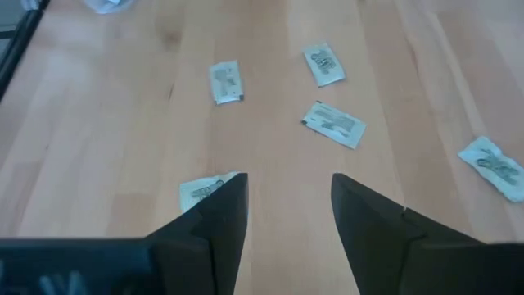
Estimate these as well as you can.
Would pulling the small packet at pixel (x=499, y=169) to the right bring it closer to the centre of the photo?
A) no
B) yes
A
To swap the small packet at pixel (x=499, y=169) and the pale green paper packet at pixel (x=224, y=73), which way should someone at the camera slide the small packet at pixel (x=499, y=169), left or right?
A) left
B) right
A
